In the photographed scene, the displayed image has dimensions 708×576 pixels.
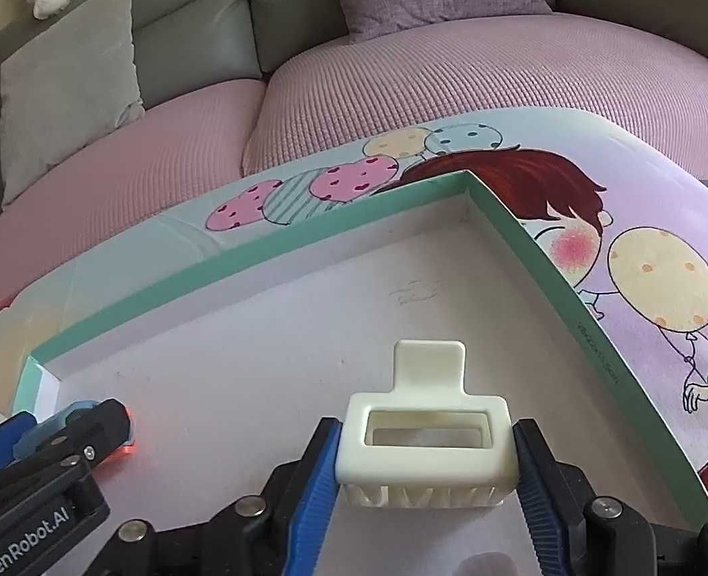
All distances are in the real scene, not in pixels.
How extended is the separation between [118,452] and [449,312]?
0.564 ft

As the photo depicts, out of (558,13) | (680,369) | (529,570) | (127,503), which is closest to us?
(529,570)

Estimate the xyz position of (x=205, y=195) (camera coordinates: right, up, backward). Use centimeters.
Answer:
(-13.2, 8.1, -34.1)

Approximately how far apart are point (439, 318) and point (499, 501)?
89 millimetres

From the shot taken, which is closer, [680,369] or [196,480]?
[680,369]

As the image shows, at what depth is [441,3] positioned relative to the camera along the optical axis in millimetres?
615

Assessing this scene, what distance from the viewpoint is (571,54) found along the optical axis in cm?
42.7

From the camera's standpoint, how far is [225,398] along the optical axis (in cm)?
17.9

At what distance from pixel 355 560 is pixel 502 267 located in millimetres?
140

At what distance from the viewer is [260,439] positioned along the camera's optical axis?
0.160 m

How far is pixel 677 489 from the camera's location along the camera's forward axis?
0.086 m

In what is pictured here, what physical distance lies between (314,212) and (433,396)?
0.165m

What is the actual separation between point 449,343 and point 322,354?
0.071 meters

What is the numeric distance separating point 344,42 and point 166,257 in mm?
590

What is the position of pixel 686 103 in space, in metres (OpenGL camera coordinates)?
(0.422, 0.263, -0.375)

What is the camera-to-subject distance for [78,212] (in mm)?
443

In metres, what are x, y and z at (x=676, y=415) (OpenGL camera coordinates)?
(0.116, -0.046, -0.111)

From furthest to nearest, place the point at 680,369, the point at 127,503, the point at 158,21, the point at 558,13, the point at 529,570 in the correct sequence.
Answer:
the point at 158,21 > the point at 558,13 > the point at 127,503 > the point at 680,369 > the point at 529,570

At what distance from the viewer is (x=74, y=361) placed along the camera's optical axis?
0.216 meters

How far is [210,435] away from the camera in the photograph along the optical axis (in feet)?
0.549

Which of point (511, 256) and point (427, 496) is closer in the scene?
point (427, 496)

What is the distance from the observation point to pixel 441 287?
188 mm

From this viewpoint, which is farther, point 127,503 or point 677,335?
point 127,503
